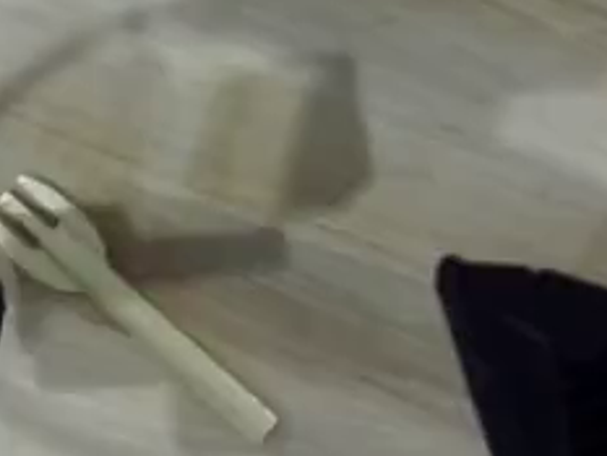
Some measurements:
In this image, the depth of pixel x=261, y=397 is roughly 307 mm.
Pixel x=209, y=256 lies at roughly 298 mm from the camera.
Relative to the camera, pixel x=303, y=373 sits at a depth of 307 mm.
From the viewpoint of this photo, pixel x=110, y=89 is 287 mm away.
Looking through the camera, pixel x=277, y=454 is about 310 mm away.
